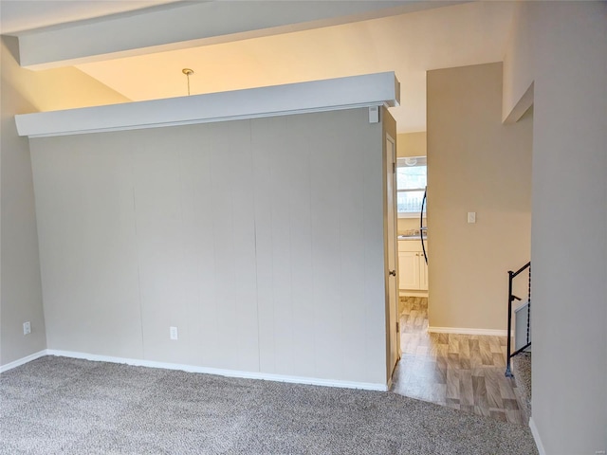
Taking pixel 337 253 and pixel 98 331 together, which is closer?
pixel 337 253

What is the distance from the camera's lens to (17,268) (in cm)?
390

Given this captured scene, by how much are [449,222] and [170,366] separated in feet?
10.1

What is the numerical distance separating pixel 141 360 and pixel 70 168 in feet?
6.17

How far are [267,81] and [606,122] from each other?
12.5ft

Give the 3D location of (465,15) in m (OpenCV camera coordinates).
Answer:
(1.25, -1.64, 3.27)

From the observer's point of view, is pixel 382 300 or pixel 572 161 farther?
pixel 382 300

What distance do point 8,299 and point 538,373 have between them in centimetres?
425

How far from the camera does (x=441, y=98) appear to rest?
4359 millimetres

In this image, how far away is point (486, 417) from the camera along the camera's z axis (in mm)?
2738

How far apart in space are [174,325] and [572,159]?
3.17 m

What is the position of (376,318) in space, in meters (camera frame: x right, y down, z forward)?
(0.54, 0.68, 3.13)

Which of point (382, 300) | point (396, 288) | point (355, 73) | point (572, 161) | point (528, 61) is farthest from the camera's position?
point (355, 73)

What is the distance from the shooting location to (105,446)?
2512mm

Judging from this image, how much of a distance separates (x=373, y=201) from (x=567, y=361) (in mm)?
1596

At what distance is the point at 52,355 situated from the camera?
13.4ft

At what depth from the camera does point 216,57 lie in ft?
14.1

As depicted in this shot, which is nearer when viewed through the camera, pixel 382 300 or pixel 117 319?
pixel 382 300

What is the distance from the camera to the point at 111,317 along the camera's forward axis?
153 inches

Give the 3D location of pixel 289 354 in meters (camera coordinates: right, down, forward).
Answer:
(-0.11, 1.01, 3.36)

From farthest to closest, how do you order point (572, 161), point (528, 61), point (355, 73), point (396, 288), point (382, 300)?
point (355, 73), point (396, 288), point (382, 300), point (528, 61), point (572, 161)

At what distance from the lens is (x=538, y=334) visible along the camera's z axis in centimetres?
237

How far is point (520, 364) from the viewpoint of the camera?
3229mm
